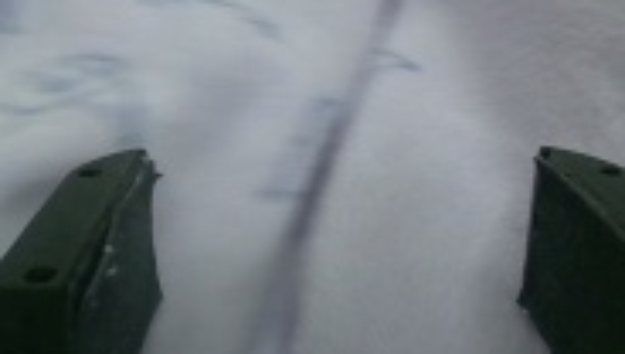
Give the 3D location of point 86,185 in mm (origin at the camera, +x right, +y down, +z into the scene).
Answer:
(-29, 1, 94)

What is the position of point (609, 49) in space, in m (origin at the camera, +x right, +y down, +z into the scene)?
(0.057, -0.025, 0.145)

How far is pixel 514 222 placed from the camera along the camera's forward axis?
5.09 inches

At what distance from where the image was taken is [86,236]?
0.08m

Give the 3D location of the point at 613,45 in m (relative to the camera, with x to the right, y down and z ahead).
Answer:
(0.057, -0.025, 0.144)

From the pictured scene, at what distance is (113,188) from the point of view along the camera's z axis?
93mm

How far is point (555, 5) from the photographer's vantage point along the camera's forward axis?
15.6 cm

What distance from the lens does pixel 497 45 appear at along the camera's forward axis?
163 mm

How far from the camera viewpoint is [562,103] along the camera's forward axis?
15.0 centimetres

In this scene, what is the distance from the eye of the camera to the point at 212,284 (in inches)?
4.42

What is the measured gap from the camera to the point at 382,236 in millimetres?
123

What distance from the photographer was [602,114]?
143 millimetres
